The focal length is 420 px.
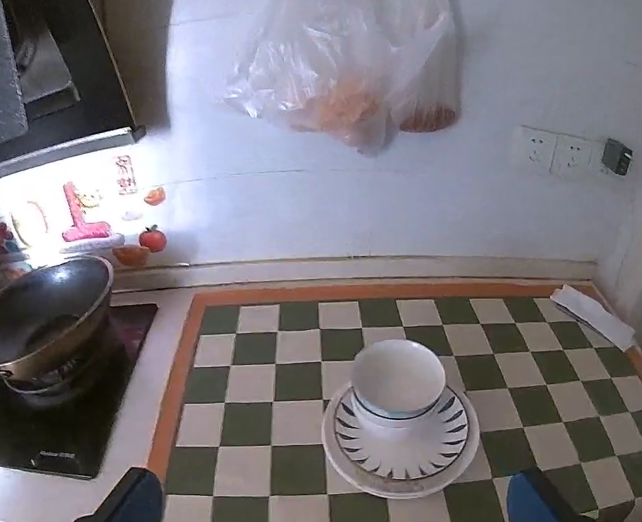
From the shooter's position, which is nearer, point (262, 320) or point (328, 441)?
point (328, 441)

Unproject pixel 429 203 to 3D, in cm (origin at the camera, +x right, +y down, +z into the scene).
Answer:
(20.7, -11.6, 79.3)

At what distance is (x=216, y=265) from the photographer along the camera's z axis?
2.802 ft

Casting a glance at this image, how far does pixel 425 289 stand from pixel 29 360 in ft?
2.373

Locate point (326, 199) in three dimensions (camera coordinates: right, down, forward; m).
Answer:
(0.011, -0.116, 0.789)

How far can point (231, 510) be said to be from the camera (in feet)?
1.471

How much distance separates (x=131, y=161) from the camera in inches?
28.55

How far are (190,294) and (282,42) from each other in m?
0.530

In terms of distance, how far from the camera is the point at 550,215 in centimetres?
79.9

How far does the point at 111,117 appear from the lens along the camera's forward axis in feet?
1.915

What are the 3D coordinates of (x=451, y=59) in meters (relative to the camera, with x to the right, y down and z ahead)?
(0.200, -0.332, 0.600)

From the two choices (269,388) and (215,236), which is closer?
(269,388)

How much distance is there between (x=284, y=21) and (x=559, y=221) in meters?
0.673

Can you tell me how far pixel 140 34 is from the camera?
59.6cm

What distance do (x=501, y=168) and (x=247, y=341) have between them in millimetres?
574

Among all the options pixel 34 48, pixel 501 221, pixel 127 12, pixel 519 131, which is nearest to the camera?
pixel 34 48

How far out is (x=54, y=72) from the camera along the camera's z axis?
526 millimetres

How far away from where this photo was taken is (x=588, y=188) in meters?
0.760

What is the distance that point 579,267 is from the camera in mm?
862

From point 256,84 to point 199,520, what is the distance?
0.579m

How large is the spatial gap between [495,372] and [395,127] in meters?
0.450

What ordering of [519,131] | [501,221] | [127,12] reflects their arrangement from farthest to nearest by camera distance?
[501,221]
[519,131]
[127,12]

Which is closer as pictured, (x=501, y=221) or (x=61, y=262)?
(x=61, y=262)
